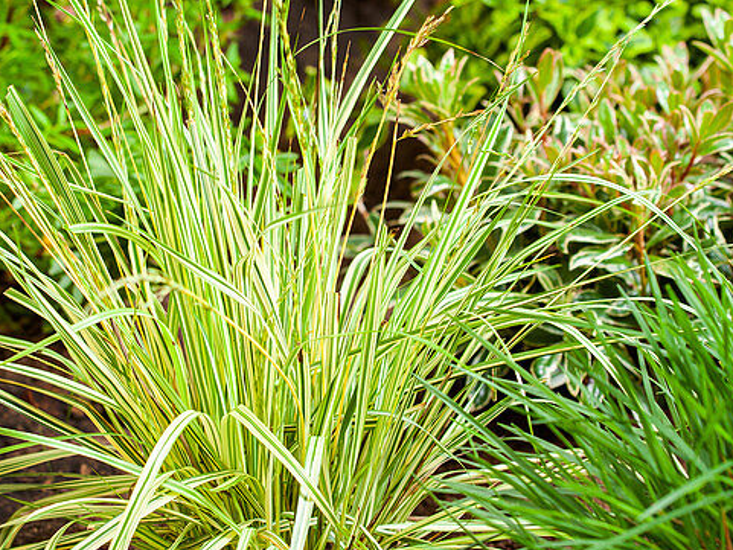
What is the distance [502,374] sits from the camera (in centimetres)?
194

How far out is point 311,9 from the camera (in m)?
3.16

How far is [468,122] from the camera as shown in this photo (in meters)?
1.95

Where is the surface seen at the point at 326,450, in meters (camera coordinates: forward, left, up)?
(1.49, 0.05, -0.21)

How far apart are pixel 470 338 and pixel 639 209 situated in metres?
0.39

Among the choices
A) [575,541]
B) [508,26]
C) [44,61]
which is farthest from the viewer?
[508,26]

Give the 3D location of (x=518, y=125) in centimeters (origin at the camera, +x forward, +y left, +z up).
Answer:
(217, -28, 27)

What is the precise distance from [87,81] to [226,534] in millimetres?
1302

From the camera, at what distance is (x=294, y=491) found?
1.56m

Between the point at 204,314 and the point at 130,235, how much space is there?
19cm

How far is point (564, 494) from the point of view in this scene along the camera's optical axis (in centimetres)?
130

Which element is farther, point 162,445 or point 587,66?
point 587,66

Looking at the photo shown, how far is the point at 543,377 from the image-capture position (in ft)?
6.04

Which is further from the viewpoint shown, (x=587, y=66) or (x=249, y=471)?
(x=587, y=66)

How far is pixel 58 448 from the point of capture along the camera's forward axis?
1.42 metres

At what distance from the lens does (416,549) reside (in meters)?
1.47

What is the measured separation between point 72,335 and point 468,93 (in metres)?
1.04

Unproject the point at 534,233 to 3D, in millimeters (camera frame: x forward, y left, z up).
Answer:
(2088, -291, 72)

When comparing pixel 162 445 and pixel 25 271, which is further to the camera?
pixel 25 271

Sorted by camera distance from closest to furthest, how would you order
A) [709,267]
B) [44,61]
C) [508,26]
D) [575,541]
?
1. [575,541]
2. [709,267]
3. [44,61]
4. [508,26]

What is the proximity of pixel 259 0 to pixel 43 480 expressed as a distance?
166 cm

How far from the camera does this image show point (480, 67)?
258 cm

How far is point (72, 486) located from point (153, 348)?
245 mm
